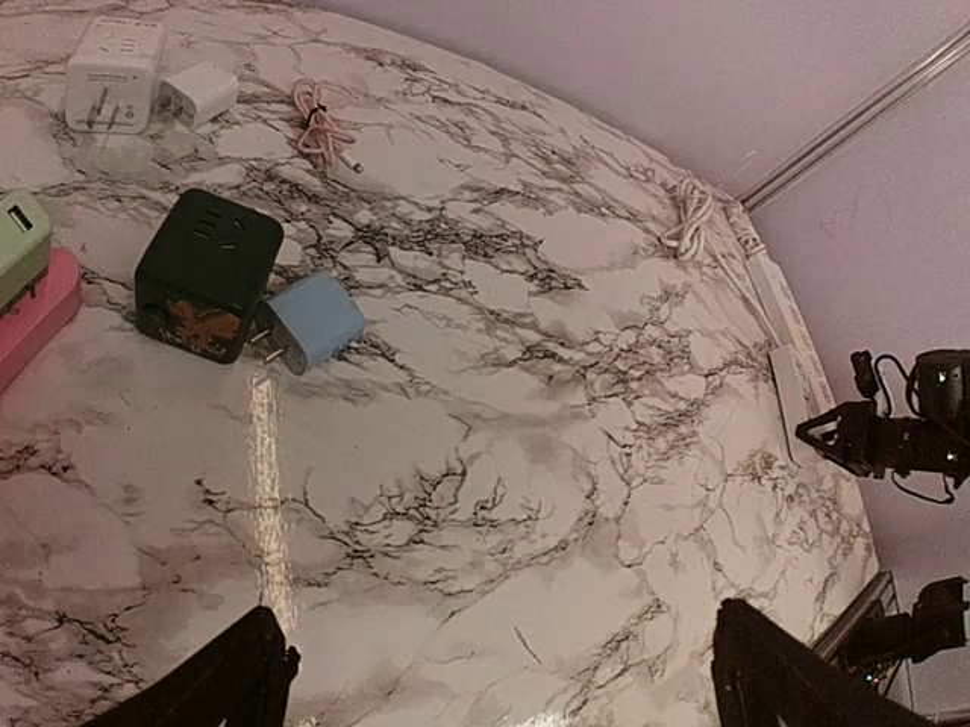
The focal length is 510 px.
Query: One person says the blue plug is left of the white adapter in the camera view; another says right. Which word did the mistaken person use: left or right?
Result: Left
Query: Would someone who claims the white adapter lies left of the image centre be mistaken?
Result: No
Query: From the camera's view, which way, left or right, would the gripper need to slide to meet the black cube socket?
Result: Left
